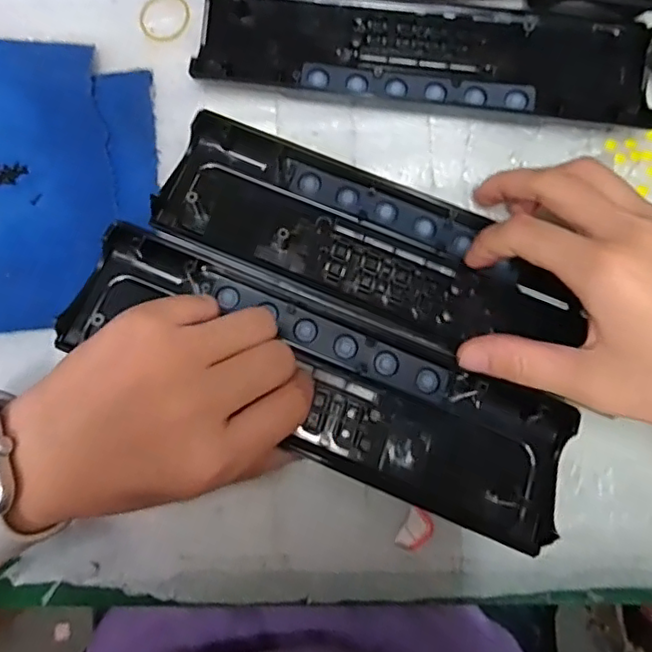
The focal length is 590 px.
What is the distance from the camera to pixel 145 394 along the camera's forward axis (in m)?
0.223

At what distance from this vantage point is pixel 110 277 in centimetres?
30.0

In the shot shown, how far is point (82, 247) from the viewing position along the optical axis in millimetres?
308

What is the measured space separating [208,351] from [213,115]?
0.137m

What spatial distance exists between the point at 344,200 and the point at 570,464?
171 millimetres

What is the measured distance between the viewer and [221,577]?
317 mm

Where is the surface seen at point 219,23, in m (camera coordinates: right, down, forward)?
(-0.061, -0.172, 0.305)

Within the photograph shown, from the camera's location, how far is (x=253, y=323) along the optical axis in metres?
0.253

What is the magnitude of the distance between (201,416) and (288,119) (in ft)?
0.573

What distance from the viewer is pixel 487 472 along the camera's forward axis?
0.310 meters

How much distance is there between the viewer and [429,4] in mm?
308

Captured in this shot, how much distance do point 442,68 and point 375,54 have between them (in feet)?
0.126

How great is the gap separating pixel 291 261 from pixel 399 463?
113 mm

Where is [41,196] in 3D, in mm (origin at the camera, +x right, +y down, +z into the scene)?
(-156, -71, 307)

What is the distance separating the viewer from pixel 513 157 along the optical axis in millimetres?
316

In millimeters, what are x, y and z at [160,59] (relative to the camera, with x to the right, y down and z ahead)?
(-96, -154, 312)

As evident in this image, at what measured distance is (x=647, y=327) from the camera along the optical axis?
0.240m

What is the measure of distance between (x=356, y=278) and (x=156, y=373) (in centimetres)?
12.1
